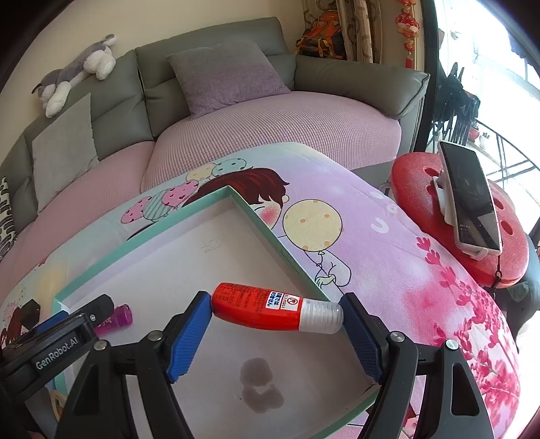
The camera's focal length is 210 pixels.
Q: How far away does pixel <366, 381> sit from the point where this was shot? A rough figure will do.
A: Roughly 0.11 m.
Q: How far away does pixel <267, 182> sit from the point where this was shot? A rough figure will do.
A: Roughly 0.26 m.
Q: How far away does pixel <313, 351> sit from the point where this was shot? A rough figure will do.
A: Roughly 0.13 m.
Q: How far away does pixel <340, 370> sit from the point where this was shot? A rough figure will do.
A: Roughly 0.12 m.
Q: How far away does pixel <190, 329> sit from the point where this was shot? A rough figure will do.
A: Roughly 0.08 m.
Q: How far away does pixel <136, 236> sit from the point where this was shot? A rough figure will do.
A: Roughly 0.19 m.
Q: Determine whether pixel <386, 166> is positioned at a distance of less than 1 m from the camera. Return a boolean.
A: True
